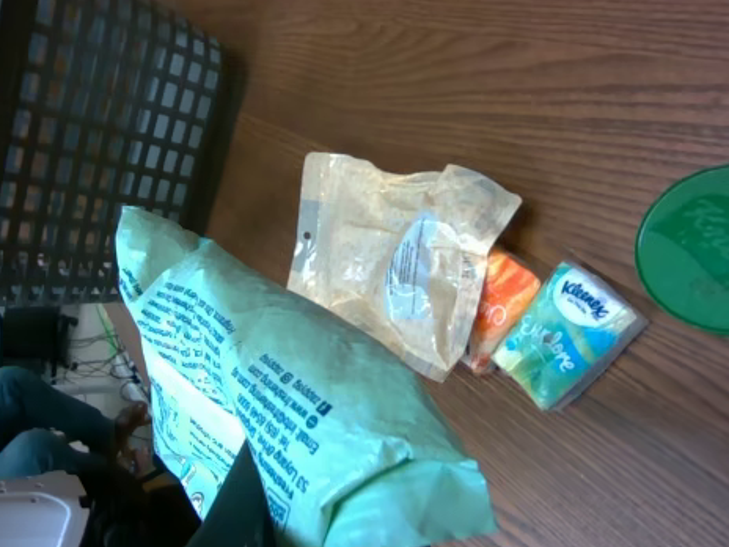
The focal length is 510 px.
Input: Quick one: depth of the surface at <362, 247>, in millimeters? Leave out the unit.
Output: 414
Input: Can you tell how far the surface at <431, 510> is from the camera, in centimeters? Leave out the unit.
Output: 6.8
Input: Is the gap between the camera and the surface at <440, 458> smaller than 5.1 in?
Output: Yes
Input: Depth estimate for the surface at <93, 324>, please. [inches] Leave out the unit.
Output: 134.5
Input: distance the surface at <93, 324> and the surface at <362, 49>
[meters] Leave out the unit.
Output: 3.532
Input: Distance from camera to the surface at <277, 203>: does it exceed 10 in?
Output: Yes
